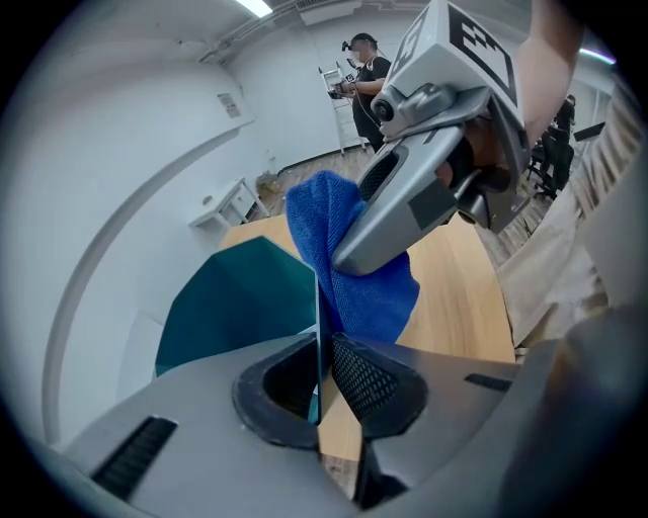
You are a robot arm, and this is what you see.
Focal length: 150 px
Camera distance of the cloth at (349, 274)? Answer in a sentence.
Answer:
It's roughly 11.8cm from the lens.
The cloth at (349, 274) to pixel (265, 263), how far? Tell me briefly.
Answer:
About 11.6cm apart.
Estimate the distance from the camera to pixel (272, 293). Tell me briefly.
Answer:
About 21.6cm from the camera.
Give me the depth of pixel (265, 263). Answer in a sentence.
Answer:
I'd estimate 18.6cm.
